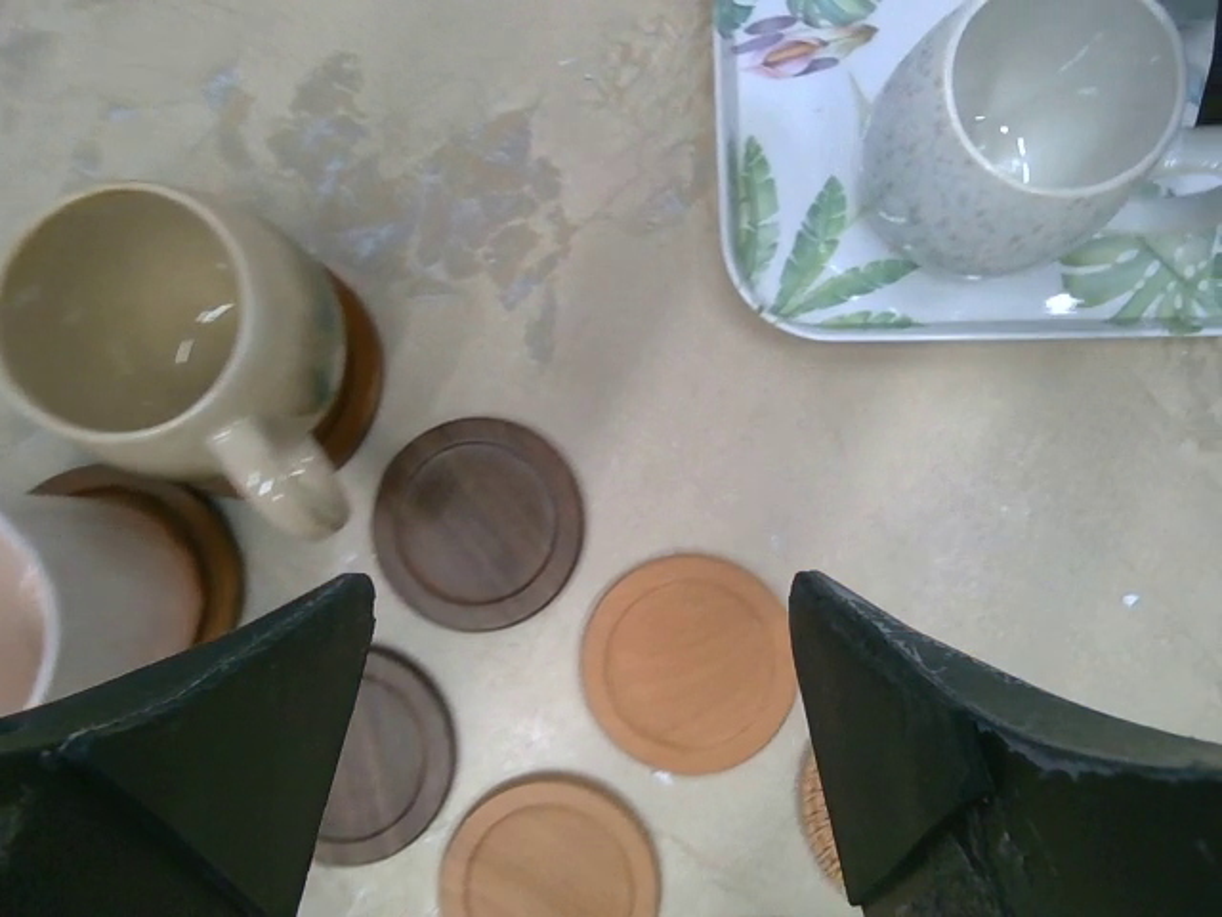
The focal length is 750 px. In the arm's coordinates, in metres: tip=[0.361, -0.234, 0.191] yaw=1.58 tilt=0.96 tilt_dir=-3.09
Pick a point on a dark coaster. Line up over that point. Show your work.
Dark coaster: at (478, 507)
Going straight down, the gripper lands at: (615, 573)
Offset right in the picture ~ -0.058 m
Offset up in the picture ~ 0.028 m
Picture right, in the arm's axes = (cos(yaw), sin(yaw)) = (cos(1.58), sin(1.58)) = (-0.009, 1.000)
Picture up, in the arm's axes = (-sin(yaw), cos(yaw)) = (-1.000, -0.009)
Move = offset right * picture right + offset up * picture up = -0.058 * (-0.009, 1.000) + 0.028 * (-1.000, -0.009) = (-0.027, -0.058) m
Target = tip + move = (0.361, -0.234) + (-0.027, -0.058) = (0.334, -0.292) m
Distance to move = sqrt((-0.027)**2 + (-0.058)**2) = 0.064 m
Lined up before the move (within 0.02 m)? 0.064 >= 0.02, so no
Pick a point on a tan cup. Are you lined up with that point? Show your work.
Tan cup: at (172, 333)
Going straight down, the gripper lands at: (615, 573)
Offset right in the picture ~ -0.172 m
Offset up in the picture ~ 0.093 m
Picture right, in the arm's axes = (cos(yaw), sin(yaw)) = (cos(1.58), sin(1.58)) = (-0.009, 1.000)
Picture up, in the arm's axes = (-sin(yaw), cos(yaw)) = (-1.000, -0.009)
Move = offset right * picture right + offset up * picture up = -0.172 * (-0.009, 1.000) + 0.093 * (-1.000, -0.009) = (-0.091, -0.173) m
Target = tip + move = (0.361, -0.234) + (-0.091, -0.173) = (0.270, -0.407) m
Distance to move = sqrt((-0.091)**2 + (-0.173)**2) = 0.195 m
Lined up (within 0.02 m)? 0.195 >= 0.02, so no
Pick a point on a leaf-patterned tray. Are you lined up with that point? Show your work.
Leaf-patterned tray: at (804, 65)
Going straight down, the gripper lands at: (615, 573)
Offset right in the picture ~ 0.083 m
Offset up in the picture ~ 0.223 m
Picture right, in the arm's axes = (cos(yaw), sin(yaw)) = (cos(1.58), sin(1.58)) = (-0.009, 1.000)
Picture up, in the arm's axes = (-sin(yaw), cos(yaw)) = (-1.000, -0.009)
Move = offset right * picture right + offset up * picture up = 0.083 * (-0.009, 1.000) + 0.223 * (-1.000, -0.009) = (-0.224, 0.081) m
Target = tip + move = (0.361, -0.234) + (-0.224, 0.081) = (0.137, -0.153) m
Distance to move = sqrt((-0.224)**2 + 0.081**2) = 0.238 m
Lined up (within 0.02 m)? 0.238 >= 0.02, so no
